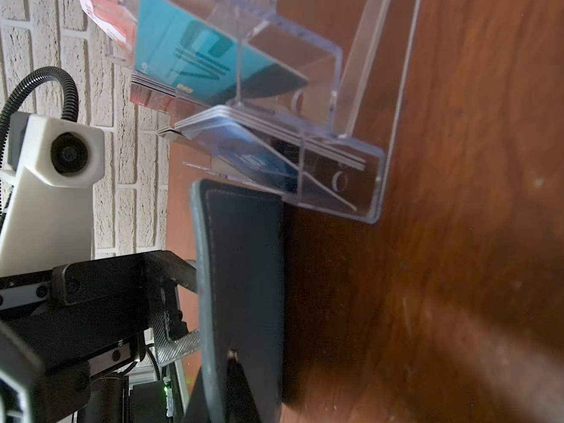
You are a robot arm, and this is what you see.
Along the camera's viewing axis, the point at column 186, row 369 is 37.1 centimeters out.
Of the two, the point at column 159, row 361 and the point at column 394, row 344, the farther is the point at column 159, row 361.
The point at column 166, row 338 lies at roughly 16.0 centimeters from the camera.
